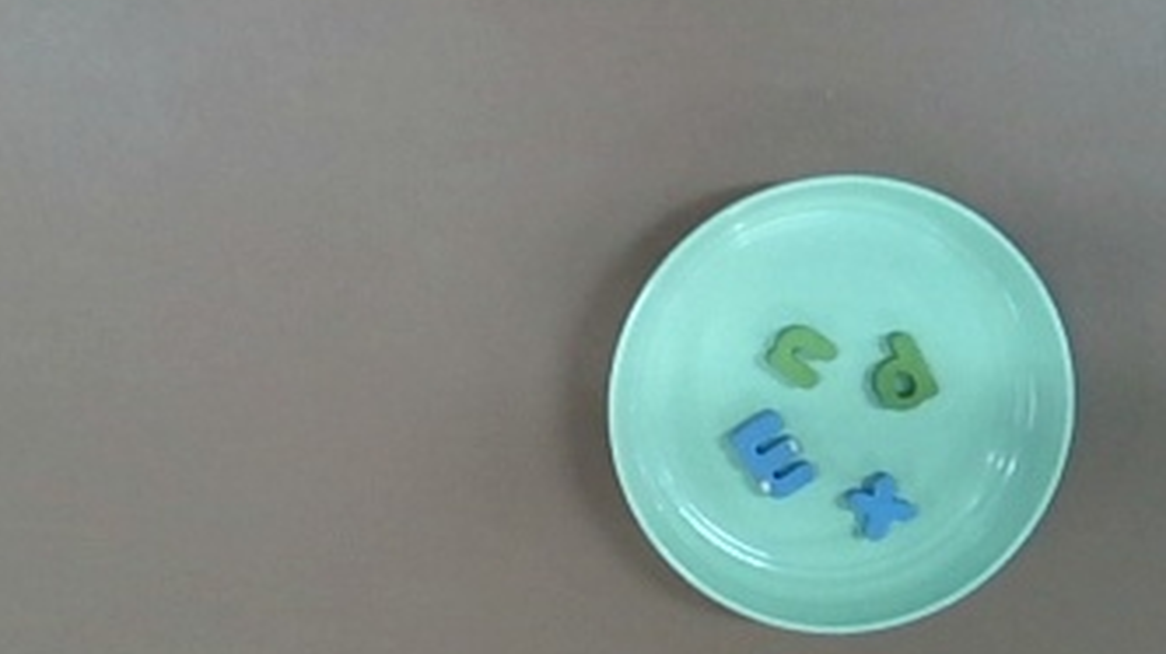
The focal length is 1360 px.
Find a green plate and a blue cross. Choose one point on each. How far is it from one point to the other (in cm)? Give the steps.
Green plate: at (870, 260), depth ≈ 59.4 cm
Blue cross: at (877, 501), depth ≈ 59.8 cm
Gap across the image ≈ 10.7 cm
Depth gap = 59.8 − 59.4 = 0.4 cm
Total distance = √(gap across the image² + depth gap²) = √(10.7² + 0.4²) = 10.7 cm
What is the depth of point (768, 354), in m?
0.600
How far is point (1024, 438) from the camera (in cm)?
59.0
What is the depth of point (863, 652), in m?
0.616
